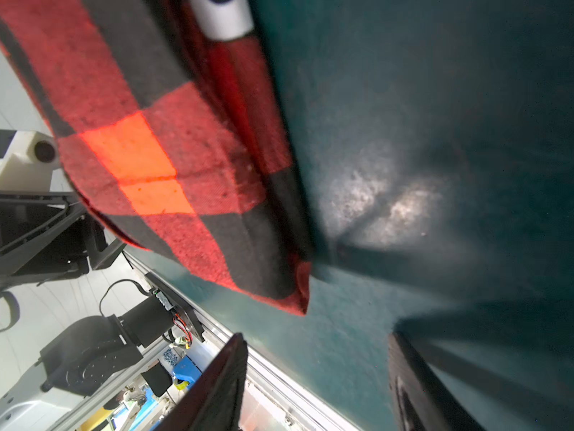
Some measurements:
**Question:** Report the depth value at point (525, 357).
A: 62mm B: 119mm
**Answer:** A

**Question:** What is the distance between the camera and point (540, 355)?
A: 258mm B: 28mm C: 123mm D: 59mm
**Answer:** D

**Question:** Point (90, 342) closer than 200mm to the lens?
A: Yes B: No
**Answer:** B

